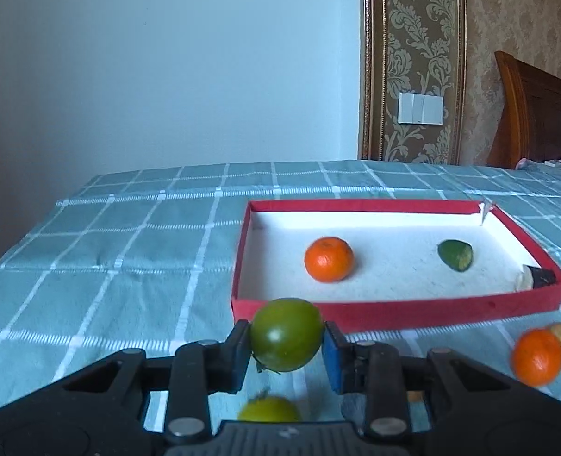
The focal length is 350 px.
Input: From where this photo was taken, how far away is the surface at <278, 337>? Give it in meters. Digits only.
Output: 0.130
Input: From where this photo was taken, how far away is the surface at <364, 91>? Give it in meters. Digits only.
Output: 0.834
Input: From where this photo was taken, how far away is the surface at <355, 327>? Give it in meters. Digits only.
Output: 0.251
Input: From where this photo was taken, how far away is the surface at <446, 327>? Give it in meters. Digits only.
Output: 0.254
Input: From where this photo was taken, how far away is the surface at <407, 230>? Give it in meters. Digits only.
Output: 0.404
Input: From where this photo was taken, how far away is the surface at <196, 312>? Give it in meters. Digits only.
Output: 0.281
